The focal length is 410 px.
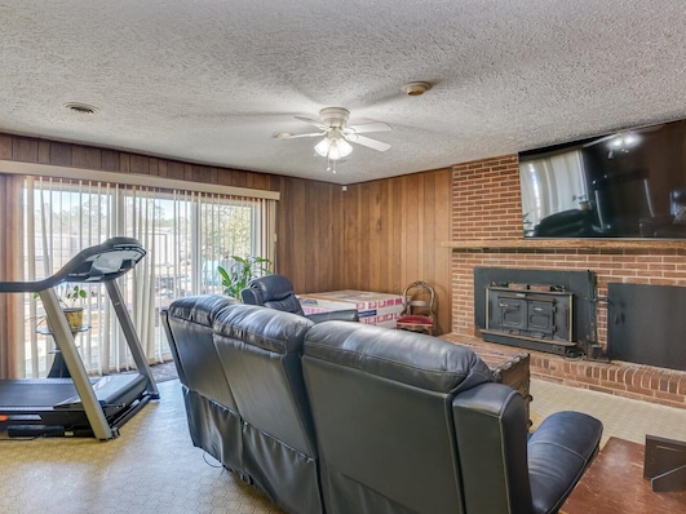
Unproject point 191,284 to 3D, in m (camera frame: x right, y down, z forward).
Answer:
(-1.66, 0.31, 4.58)

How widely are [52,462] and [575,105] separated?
401 cm

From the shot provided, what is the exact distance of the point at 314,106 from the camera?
2.81 metres

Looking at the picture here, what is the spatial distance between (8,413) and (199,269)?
2170mm

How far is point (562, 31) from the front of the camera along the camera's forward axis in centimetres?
181

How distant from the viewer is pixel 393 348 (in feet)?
3.90

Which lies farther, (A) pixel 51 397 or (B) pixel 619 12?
(A) pixel 51 397

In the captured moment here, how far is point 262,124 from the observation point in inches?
126

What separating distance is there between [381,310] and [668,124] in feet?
10.6

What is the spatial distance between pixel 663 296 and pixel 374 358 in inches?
132

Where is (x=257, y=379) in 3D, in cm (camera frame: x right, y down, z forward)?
(-34, 49, 165)

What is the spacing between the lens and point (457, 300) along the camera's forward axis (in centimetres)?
477

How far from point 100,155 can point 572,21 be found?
406cm

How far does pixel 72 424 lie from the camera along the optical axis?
2.78m

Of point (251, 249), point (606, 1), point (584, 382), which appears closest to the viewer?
point (606, 1)

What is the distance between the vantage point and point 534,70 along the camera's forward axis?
7.29 feet

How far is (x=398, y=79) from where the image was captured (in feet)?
7.72

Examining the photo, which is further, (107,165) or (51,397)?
(107,165)

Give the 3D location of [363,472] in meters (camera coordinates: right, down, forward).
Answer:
(0.07, 0.72, 1.37)

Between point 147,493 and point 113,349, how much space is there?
2.29 m

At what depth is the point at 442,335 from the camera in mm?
4910

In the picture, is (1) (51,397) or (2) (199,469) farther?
(1) (51,397)

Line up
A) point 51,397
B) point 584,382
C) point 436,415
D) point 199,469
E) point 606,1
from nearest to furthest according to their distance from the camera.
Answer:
point 436,415 → point 606,1 → point 199,469 → point 51,397 → point 584,382
